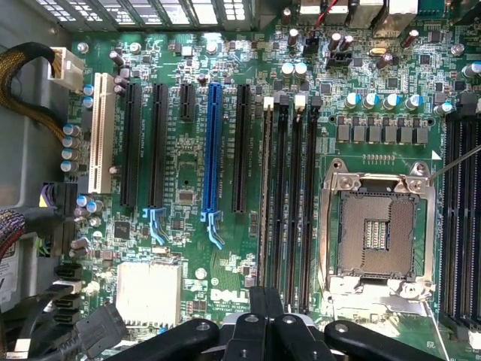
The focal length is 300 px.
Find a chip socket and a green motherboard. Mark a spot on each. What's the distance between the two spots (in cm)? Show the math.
Chip socket: at (376, 222), depth ≈ 20.4 cm
Green motherboard: at (219, 267), depth ≈ 21.4 cm
Difference in the image plane ≈ 11.5 cm
Depth difference = 21.4 - 20.4 = 1.0 cm
Distance = √(difference in the image plane² + depth difference²) = √(11.5² + 1.0²) = 11.5 cm
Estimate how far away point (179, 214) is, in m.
0.22
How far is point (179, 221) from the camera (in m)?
0.22
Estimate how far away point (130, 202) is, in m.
0.21
